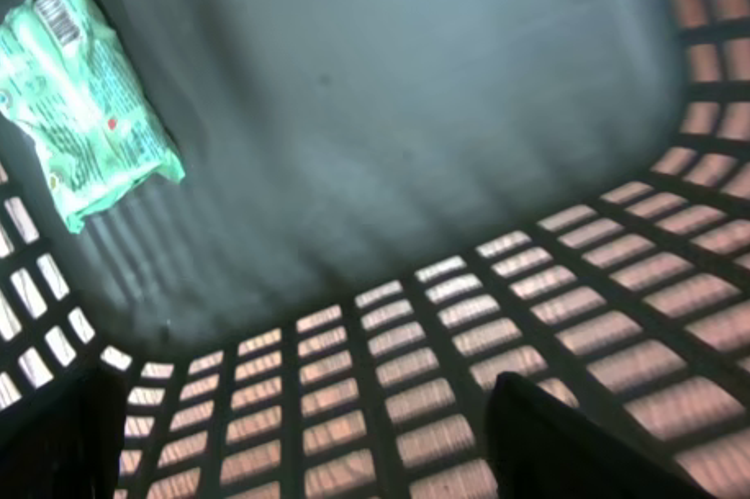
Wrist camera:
Before grasping, the arm should get the barcode into the image centre. Should the camera yaw right or left?
left
Is the paler green wrapper closer to the image's right edge than to its left edge?
no
If the image were flipped top to bottom before planning, on which side, right or left, would the barcode appear?
left
